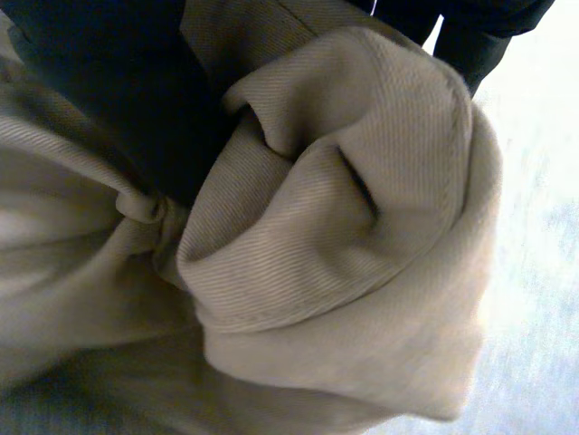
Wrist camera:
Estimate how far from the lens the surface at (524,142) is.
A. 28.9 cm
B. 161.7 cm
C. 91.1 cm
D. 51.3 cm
D
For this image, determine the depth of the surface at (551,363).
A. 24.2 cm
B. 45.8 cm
B
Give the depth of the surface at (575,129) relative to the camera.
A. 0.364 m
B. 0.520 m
B
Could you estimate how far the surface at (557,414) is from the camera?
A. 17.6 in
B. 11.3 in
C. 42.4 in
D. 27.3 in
A
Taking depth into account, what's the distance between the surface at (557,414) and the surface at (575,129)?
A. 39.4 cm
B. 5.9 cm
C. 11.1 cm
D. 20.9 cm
A
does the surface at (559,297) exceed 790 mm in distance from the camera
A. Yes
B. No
B
